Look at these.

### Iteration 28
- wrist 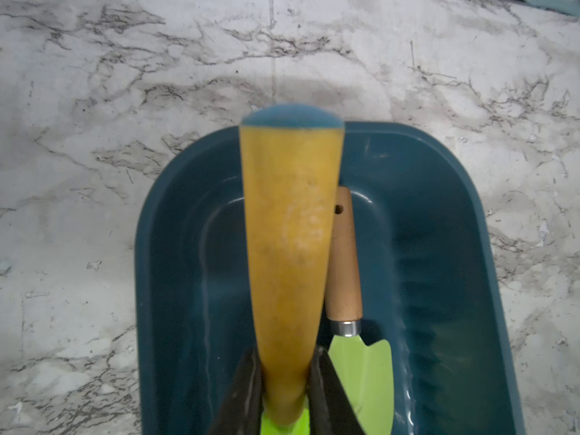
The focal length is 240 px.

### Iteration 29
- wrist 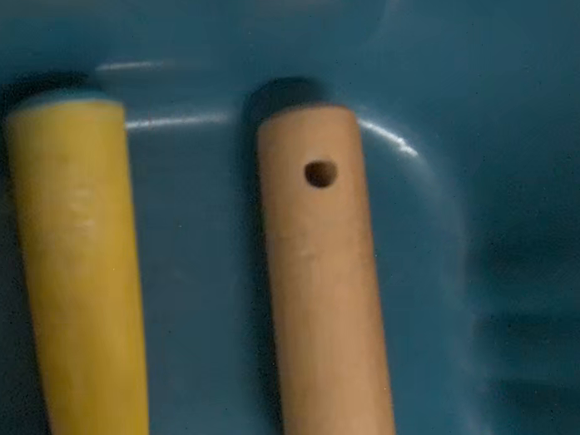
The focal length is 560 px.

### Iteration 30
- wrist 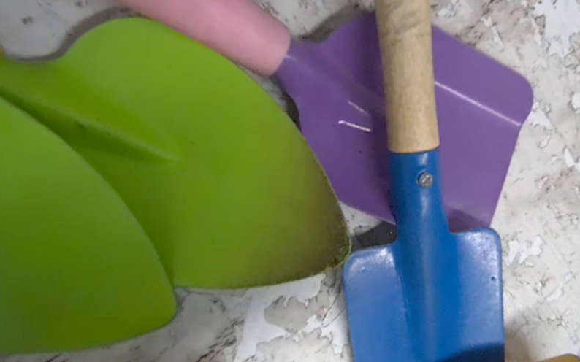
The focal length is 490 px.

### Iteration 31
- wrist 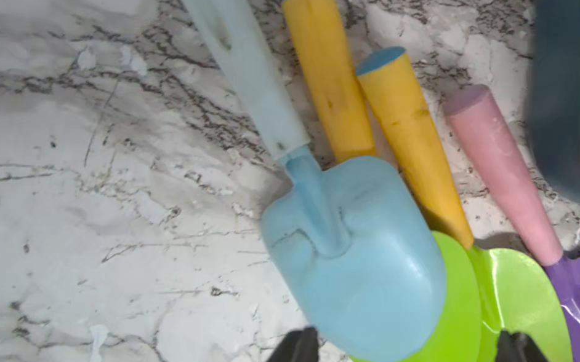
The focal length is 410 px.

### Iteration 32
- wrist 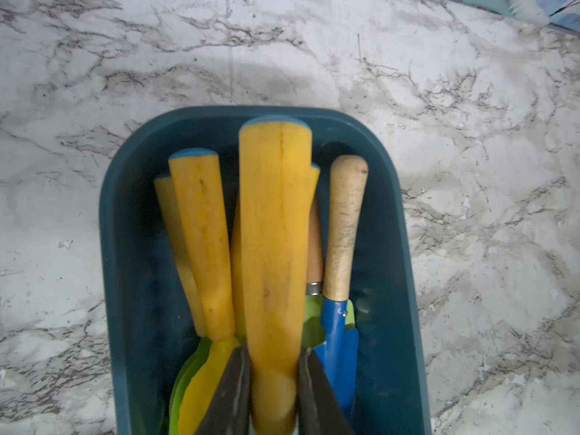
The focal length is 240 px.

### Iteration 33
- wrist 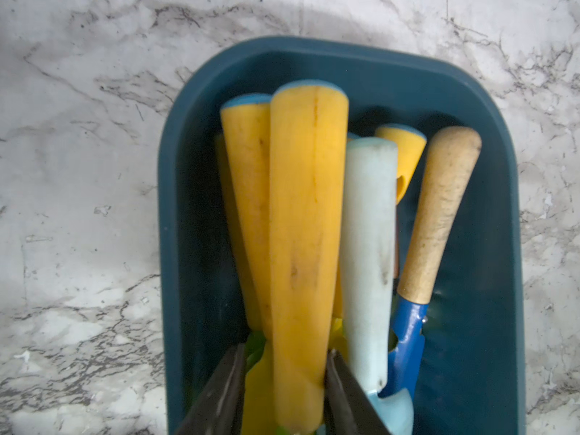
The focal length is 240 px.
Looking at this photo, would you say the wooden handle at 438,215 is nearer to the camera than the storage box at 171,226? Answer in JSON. {"answer": false}
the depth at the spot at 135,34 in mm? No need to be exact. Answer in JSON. {"answer_mm": 133}
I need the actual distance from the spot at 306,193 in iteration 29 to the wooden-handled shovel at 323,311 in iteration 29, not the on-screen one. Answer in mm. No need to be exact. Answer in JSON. {"answer_mm": 24}
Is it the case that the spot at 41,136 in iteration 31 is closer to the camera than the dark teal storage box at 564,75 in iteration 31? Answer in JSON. {"answer": false}
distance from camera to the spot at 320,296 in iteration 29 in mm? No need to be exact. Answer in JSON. {"answer_mm": 132}
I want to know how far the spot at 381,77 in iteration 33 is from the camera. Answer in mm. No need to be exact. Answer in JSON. {"answer_mm": 112}
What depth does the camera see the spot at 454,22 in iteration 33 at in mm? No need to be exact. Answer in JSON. {"answer_mm": 201}
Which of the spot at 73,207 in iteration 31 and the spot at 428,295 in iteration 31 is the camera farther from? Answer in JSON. {"answer": "spot at 73,207 in iteration 31"}
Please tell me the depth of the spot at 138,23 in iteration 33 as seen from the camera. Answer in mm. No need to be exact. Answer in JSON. {"answer_mm": 133}
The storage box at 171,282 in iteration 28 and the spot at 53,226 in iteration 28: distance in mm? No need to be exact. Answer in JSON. {"answer_mm": 89}
